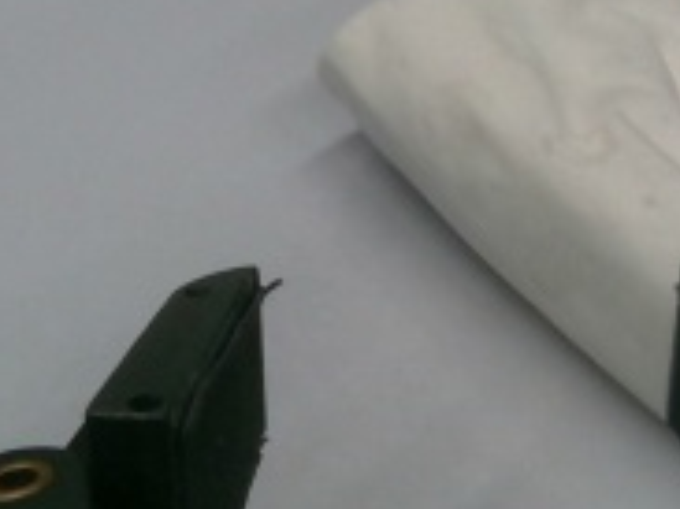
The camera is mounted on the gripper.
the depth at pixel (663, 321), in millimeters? Looks like 160 mm.
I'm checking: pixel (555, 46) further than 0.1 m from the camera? yes
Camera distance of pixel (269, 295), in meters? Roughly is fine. Maybe 0.20 m.
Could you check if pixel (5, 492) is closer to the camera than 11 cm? yes
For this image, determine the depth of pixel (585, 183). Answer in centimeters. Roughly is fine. Its depth is about 17 cm.
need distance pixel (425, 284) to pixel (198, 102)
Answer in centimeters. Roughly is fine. About 10 cm, straight-line.
